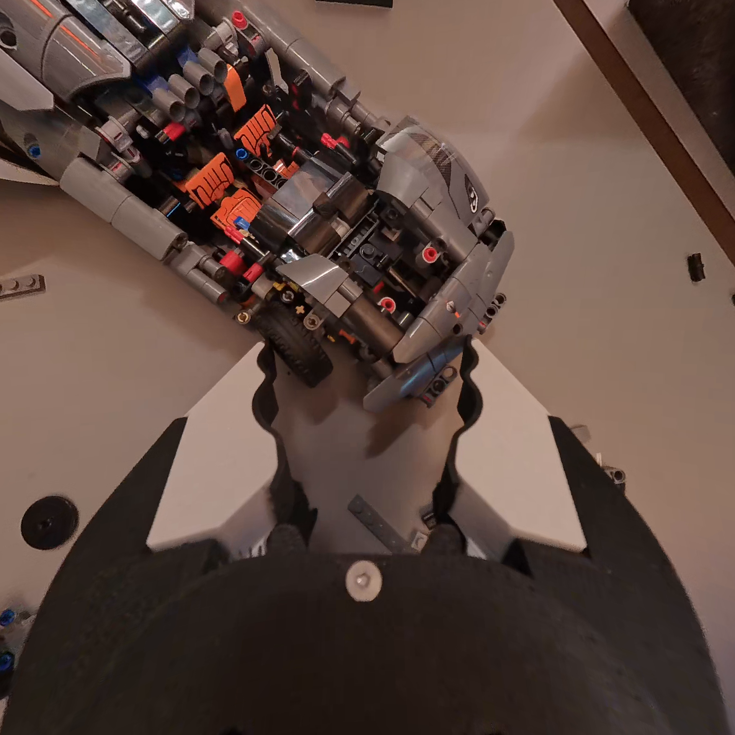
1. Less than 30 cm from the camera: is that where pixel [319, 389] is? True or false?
True.
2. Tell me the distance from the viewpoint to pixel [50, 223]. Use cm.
The depth is 16.9 cm.
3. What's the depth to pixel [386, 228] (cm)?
Its depth is about 14.0 cm.
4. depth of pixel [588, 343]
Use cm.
I'd estimate 17.9 cm.
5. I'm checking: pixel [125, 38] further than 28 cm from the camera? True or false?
False.
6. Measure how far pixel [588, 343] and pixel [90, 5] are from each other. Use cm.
About 26.2 cm, straight-line.
